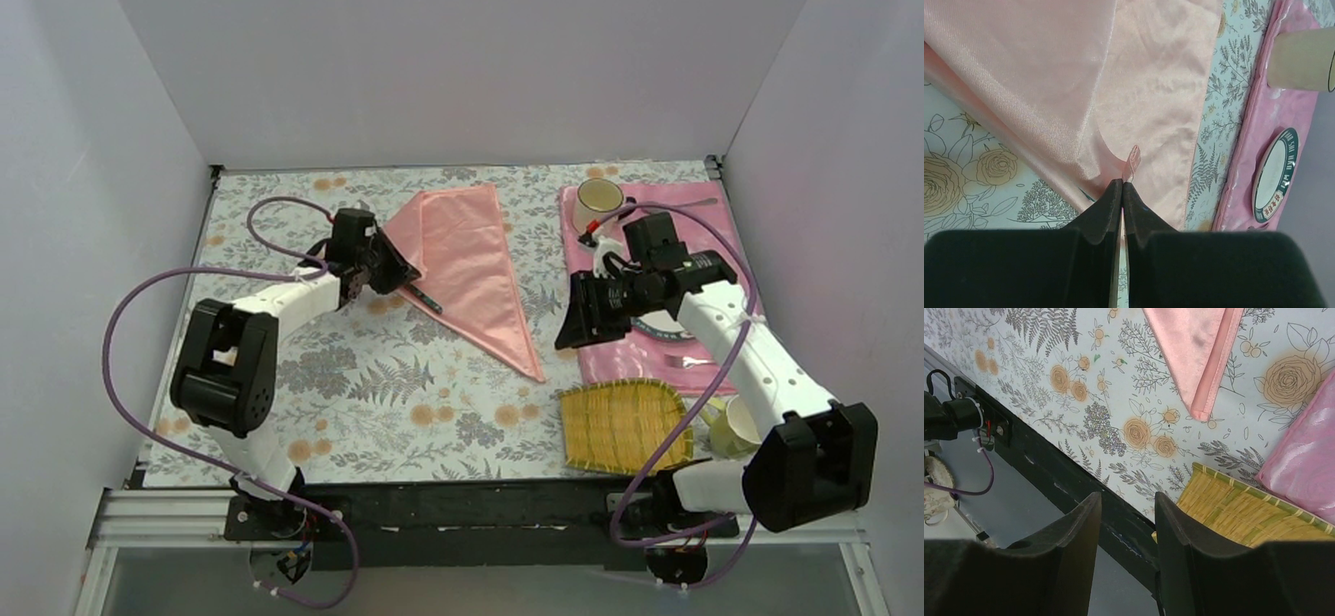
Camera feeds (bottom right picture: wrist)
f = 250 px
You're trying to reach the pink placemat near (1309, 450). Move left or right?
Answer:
The pink placemat near (1309, 450)? right.
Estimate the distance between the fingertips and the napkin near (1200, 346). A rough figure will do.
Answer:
About 174 millimeters.
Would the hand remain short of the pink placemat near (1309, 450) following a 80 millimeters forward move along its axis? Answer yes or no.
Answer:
no
